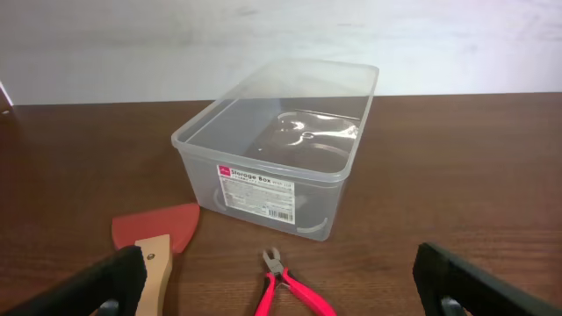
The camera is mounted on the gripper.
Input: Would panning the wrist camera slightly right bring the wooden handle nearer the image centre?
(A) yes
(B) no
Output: B
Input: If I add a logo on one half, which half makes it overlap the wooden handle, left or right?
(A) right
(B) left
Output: B
